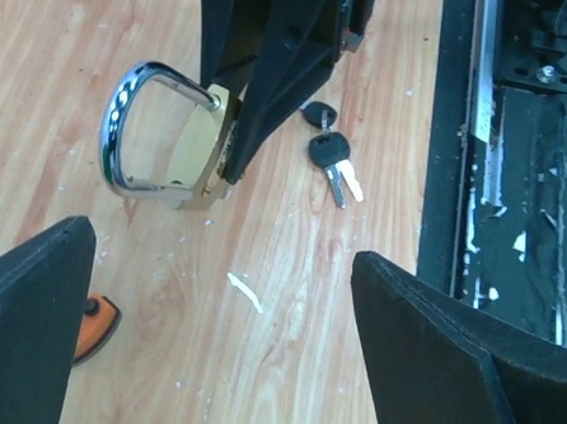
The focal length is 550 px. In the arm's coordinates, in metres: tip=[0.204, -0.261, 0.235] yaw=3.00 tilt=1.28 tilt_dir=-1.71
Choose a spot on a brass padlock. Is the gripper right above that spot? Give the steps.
Brass padlock: pixel (193, 187)
Spot straight below the gripper: (223, 354)
Gap right in the picture ~ -0.011 m
Gap up in the picture ~ 0.052 m
Picture right, in the arm's axes = (cos(yaw), sin(yaw)) = (cos(3.00), sin(3.00)) = (-0.990, 0.141)
Picture up, in the arm's axes = (-sin(yaw), cos(yaw)) = (-0.141, -0.990)
Move = gap right * picture right + gap up * picture up = -0.011 * (-0.990, 0.141) + 0.052 * (-0.141, -0.990) = (0.004, -0.053) m
Goal = tip + move = (0.204, -0.261) + (0.004, -0.053) = (0.208, -0.314) m
Length of the move = sqrt(0.004**2 + (-0.053)**2) = 0.053 m
Lined up (within 0.02 m)? 0.053 >= 0.02, so no
